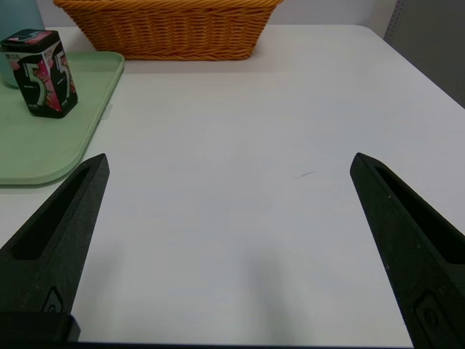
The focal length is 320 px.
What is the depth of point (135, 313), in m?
0.18
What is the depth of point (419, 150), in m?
0.29
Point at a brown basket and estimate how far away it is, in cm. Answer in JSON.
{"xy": [152, 29], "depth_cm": 41.1}
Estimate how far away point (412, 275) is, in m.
0.08
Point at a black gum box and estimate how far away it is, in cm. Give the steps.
Location: (33, 50)
Endpoints: (18, 84), (67, 62)
Apparent size = sqrt((67 - 18)^2 + (84 - 62)^2) = 54 px
Physical size: about 5.3 cm
Distance from the camera = focal length * physical size / apparent size = 320 * 5.3 / 54 = 31.4 cm
